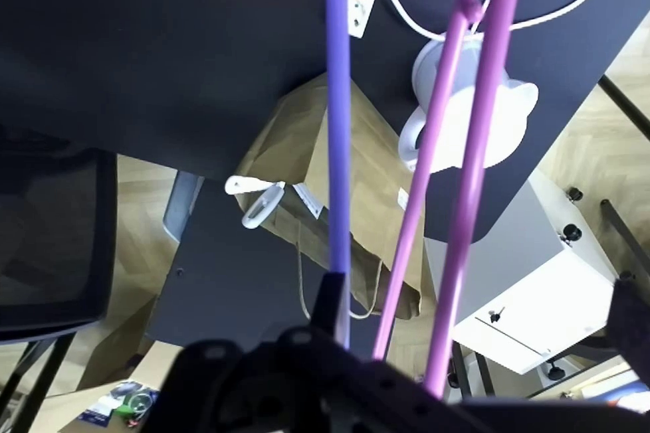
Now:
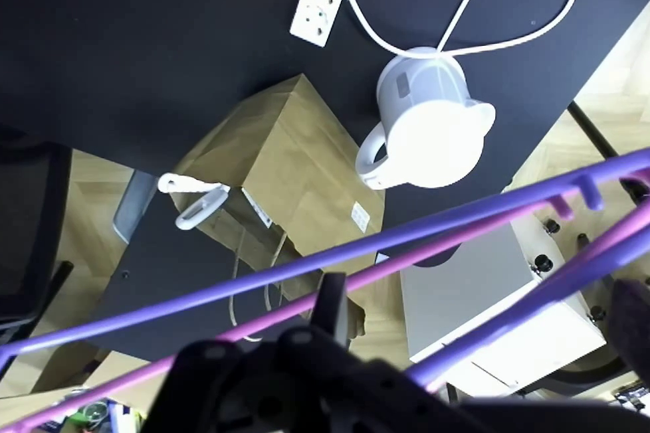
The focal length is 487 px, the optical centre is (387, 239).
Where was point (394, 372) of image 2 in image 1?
on the gripper
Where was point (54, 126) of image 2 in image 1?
[101, 134]
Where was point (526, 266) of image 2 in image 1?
[556, 236]
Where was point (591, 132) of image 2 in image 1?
[618, 98]
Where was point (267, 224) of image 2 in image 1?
[316, 216]
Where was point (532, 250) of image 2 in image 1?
[559, 220]
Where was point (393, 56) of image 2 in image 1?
[428, 40]
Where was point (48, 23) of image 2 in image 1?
[92, 35]
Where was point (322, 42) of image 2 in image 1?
[359, 33]
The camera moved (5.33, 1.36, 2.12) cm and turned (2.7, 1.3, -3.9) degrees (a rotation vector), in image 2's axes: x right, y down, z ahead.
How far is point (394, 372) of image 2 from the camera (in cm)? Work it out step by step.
Same point in image 1: it moves with the camera, so can't triangulate
Estimated depth ≈ 9.5 cm
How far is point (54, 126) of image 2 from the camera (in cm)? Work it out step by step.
Same point in image 1: (101, 134)
Lens distortion: small
With the camera's turn undone = (101, 134) rotated by (-2.7, -1.3, 3.9) degrees = (96, 137)
Disparity in x = 96 - 54 = 42 px
Pixels from centre = 96 - 387 = -291 px
Depth = (focal length × move right - pixels from centre × move ahead) / disparity = (487 × 5.33 - (-291) × 2.12) / 42 = (2595.71 - (-616.92)) / 42 = 3212.63 / 42 = 76.5 cm
